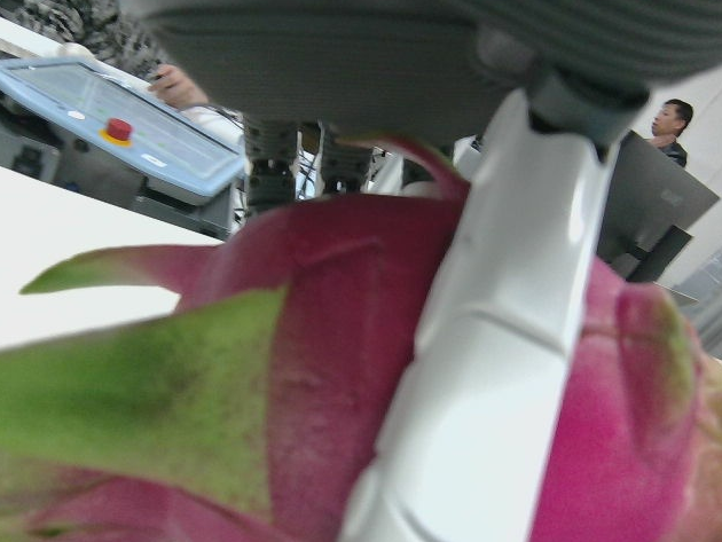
Query: Could you estimate how far the spot at (441,446) is from the camera (mm)? Digits only.
Result: 63
Query: Using depth, how far is the spot at (416,59) from the spot at (441,446) (mm)? Digits only.
Result: 56
Query: I'm trying to tell which is farther from the camera, the spot at (63,100) or the spot at (646,444).
Result: spot at (63,100)
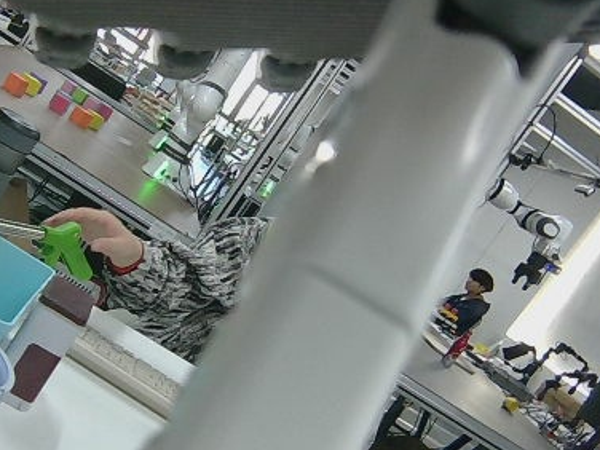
Query: Could you estimate how far the spot at (99,394) is from the camera (mm)? Digits only.
Result: 968
Query: Using depth, how far is the spot at (99,394) from the spot at (517,50) (mm)? Digits only.
Result: 968
Query: I'm trying to tell which is farther from the camera, the spot at (276,27) or the spot at (450,193).
Result: spot at (276,27)
